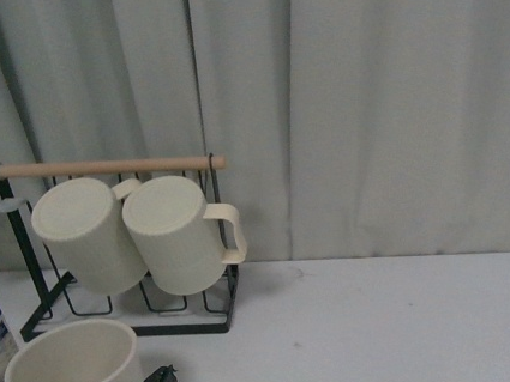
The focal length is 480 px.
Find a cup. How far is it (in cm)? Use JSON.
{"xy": [169, 219], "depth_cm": 42.1}
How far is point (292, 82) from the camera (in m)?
0.493
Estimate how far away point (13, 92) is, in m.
0.506
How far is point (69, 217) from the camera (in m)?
0.422
